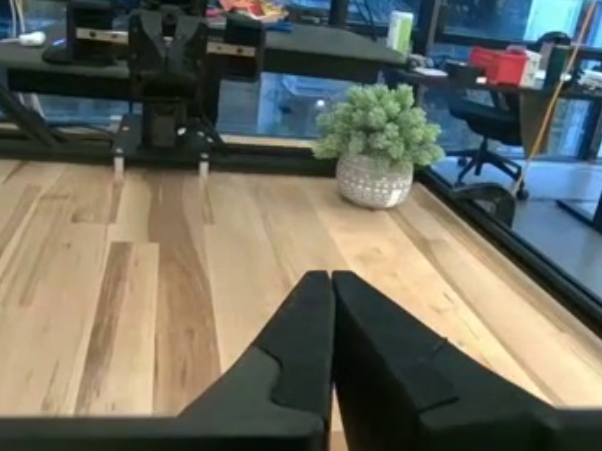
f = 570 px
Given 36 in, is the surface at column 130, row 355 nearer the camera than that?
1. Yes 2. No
1
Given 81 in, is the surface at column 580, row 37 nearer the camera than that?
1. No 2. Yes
1
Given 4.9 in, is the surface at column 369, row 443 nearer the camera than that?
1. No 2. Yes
2
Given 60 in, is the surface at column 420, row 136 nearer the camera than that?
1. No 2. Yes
2
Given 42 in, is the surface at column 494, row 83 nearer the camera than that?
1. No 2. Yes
1
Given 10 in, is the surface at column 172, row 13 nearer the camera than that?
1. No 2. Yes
1
